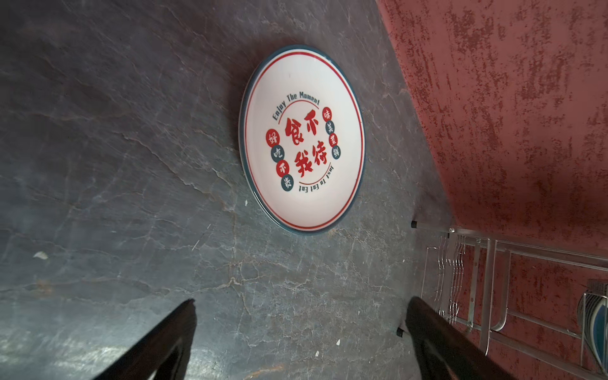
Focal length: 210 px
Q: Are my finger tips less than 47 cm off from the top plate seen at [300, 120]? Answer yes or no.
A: Yes.
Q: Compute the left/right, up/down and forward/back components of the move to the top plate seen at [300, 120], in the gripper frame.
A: Left: 0.1 cm, up: 4.0 cm, forward: 19.9 cm.
